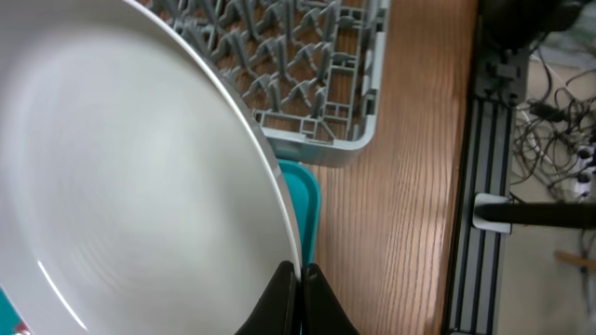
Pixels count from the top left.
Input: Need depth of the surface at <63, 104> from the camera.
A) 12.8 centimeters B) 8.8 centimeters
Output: A) 12.8 centimeters
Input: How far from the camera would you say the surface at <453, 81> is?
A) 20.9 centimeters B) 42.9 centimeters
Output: B) 42.9 centimeters
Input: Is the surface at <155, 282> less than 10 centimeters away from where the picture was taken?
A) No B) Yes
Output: A) No
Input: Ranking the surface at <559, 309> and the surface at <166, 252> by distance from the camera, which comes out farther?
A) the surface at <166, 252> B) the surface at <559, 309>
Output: B) the surface at <559, 309>
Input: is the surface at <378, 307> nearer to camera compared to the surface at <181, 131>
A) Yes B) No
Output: B) No
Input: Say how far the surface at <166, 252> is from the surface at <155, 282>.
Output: 1.8 centimeters
